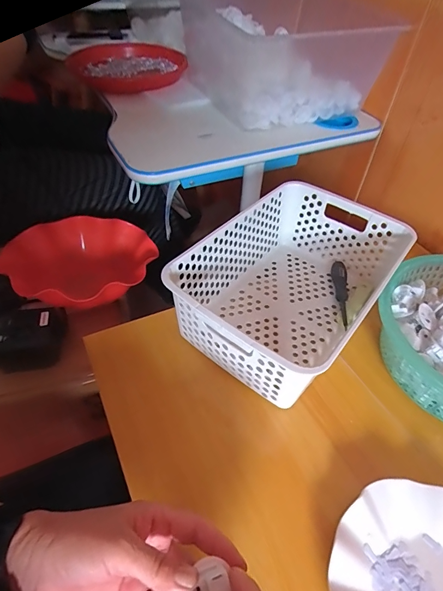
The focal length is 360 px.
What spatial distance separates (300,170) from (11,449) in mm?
815

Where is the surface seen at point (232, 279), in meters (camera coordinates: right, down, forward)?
(0.017, -0.024, 0.547)

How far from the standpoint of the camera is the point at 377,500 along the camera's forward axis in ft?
1.132

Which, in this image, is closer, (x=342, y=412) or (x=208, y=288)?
(x=342, y=412)

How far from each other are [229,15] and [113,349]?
55.1cm

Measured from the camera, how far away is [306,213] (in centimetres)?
58.7

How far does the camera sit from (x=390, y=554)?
0.328 meters

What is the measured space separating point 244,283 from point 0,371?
37.0 centimetres

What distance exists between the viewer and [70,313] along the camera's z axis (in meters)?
0.579

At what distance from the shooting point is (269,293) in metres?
0.554

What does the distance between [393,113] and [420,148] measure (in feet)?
0.274

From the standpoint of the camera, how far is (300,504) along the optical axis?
14.40 inches

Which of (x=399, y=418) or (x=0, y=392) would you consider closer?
(x=399, y=418)

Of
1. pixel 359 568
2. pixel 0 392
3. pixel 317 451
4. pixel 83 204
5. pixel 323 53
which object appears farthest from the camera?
pixel 83 204

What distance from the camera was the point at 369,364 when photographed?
45.9 centimetres

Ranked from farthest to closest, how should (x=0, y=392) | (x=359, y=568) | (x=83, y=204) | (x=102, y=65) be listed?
(x=102, y=65)
(x=83, y=204)
(x=0, y=392)
(x=359, y=568)

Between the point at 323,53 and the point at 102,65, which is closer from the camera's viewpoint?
the point at 323,53

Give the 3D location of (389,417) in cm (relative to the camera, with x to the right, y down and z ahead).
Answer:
(19.8, 14.3, 42.3)

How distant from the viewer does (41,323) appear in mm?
498

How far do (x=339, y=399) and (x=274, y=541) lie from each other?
0.540 ft

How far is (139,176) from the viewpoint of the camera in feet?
1.645

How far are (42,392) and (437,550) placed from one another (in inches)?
19.00

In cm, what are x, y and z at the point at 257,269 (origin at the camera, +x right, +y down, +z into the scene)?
(5.8, -4.3, 58.1)
